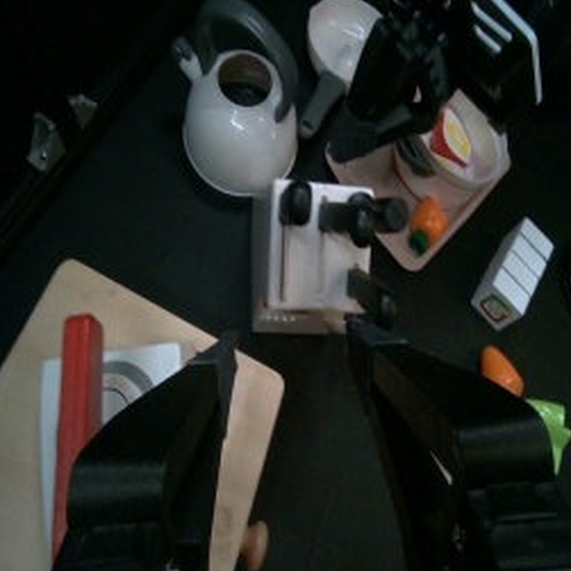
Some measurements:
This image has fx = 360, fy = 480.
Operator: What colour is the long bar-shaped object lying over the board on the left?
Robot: It is red.
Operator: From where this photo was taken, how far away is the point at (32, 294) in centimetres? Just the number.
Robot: 30.3
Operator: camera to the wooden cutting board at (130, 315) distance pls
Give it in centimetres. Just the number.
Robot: 21.7
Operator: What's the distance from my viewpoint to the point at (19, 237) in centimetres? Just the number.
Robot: 31.5
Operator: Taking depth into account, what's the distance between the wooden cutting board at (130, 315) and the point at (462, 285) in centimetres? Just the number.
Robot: 32.0
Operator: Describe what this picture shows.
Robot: A robot gripper's dark jaws reach over a black surface holding toy kitchen items, including a kettle, a block with black-handled utensils, a wooden board, a tray with a pot and some toy food.
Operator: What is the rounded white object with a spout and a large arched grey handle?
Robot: A toy kettle.
